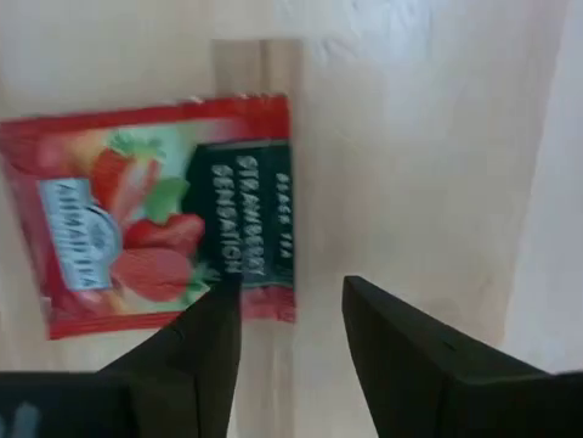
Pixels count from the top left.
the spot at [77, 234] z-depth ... 10.6 cm
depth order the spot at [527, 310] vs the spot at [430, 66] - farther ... the spot at [527, 310]
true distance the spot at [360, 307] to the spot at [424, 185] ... 4.4 cm
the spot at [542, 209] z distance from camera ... 12.3 cm
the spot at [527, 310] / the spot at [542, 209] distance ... 3.4 cm
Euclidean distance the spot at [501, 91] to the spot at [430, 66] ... 2.1 cm
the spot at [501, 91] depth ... 11.1 cm
